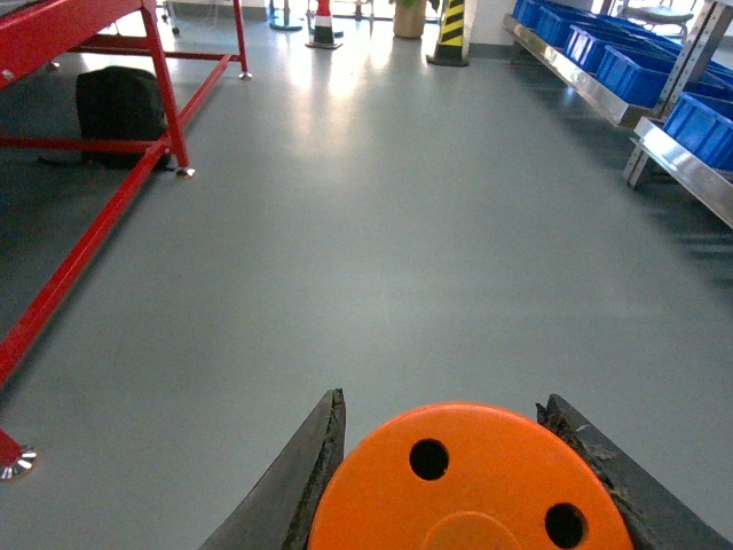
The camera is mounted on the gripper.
**distance from camera to the orange cap at 464,482?
1: 0.06 metres
2: 0.03 metres**
1

**Estimate depth: the spot at 160,102.
1: 6.04 metres
2: 2.07 metres
3: 3.53 metres**
2

**In terms of distance from the camera, does the spot at 69,296 exceed the spot at 699,112?
1: No
2: Yes**
1

**how far the spot at 53,49 from the orange cap at 464,482
1: 0.77 metres
2: 1.46 metres
3: 0.41 metres
4: 2.78 metres**
2

**The spot at 160,102 and the spot at 37,328: distance?
1: 2.15 metres
2: 0.74 metres
3: 1.26 metres
4: 3.66 metres**
3

**Okay, the spot at 53,49 versus the spot at 457,504: which one's closer to the camera?
1: the spot at 53,49
2: the spot at 457,504**
2

